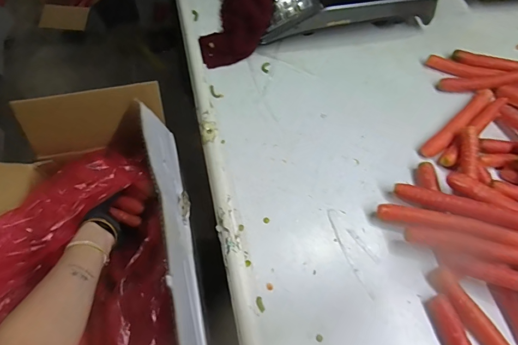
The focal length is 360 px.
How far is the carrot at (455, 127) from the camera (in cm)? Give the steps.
Edges: (423, 157), (490, 90)
True span ≈ 16.5 cm
Span in pixels = √((490 - 423)² + (157 - 90)²) = 95 px
Depth = focal length · true span / span in pixels = 360 · 16.5 / 95 = 62.5 cm
